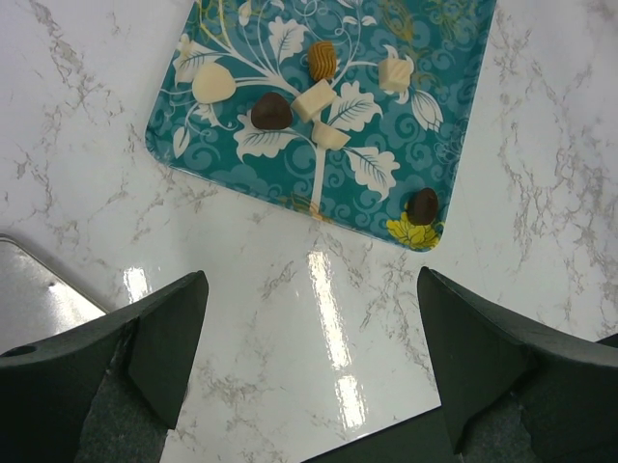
1. what is distance of point x=352, y=377 to the camera
Use centimeters.
33.0 cm.
2. Depth to point x=456, y=312, please. Use centimeters.
10.7 cm.
3. For my depth test, please say which of point x=103, y=436 and point x=90, y=132 is the farther object.
Point x=90, y=132.
4. Compute the depth of point x=260, y=380 in camera coordinates. Use centimeters.
30.8 cm.
